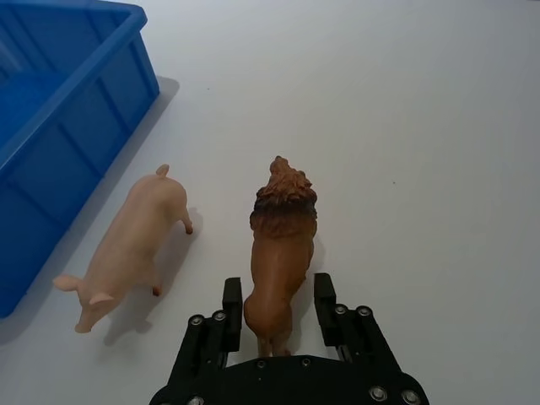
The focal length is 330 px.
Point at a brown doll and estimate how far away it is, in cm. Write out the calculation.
Position in the image: (283, 215)
Endpoints: (252, 255), (310, 259)
Size in pixels = √((310 - 252)² + (259 - 255)²) = 58 px
True size ≈ 3.0 cm
Depth = focal length × true size / size in pixels = 330 × 3.0 / 58 = 17.1 cm
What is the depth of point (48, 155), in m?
0.201
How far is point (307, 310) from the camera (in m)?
0.191
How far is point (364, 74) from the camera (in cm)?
31.0
